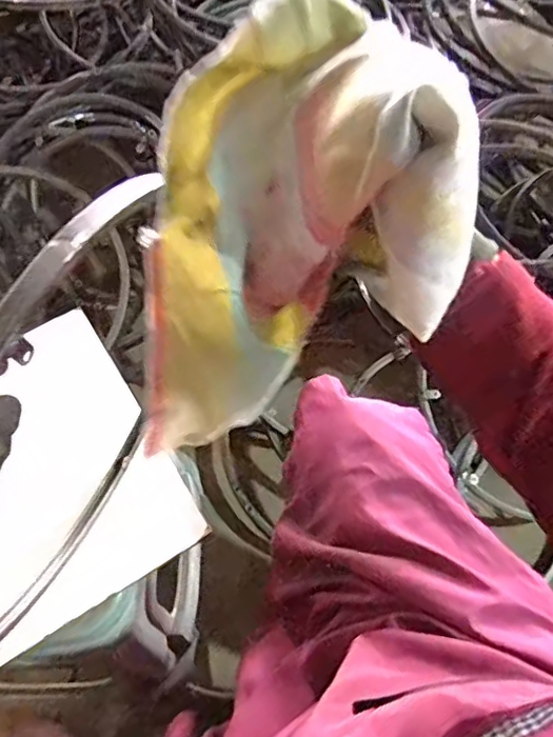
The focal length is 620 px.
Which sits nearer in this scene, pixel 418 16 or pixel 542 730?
pixel 542 730

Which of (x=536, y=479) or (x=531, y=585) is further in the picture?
(x=531, y=585)

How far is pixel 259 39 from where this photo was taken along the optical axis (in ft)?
0.757

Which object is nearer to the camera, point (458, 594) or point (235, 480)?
point (458, 594)

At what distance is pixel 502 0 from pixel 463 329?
151.4 cm

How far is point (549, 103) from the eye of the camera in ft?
3.933

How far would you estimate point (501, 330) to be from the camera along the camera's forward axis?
0.318 meters

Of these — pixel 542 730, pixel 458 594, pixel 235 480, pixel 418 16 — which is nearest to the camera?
pixel 542 730

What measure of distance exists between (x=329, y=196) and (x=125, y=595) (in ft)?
1.755

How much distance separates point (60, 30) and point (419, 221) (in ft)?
4.224

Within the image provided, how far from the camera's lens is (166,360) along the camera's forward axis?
13.82 inches

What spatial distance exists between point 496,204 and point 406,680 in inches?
35.91

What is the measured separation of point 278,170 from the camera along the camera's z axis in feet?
0.769

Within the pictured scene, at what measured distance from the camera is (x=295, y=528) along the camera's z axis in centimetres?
60.2

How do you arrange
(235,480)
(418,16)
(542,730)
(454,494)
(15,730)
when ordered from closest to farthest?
(542,730) < (454,494) < (15,730) < (235,480) < (418,16)

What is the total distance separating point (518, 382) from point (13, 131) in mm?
952

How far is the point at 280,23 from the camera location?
0.231m

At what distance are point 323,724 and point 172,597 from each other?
0.415 metres

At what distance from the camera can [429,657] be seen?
19.18 inches

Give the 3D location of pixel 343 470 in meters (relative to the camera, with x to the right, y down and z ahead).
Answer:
(0.061, 0.092, 0.576)

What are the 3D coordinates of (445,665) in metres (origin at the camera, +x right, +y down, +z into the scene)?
(0.124, 0.220, 0.477)

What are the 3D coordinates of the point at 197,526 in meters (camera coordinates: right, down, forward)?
(-0.085, 0.168, 0.666)

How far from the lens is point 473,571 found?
0.523 m
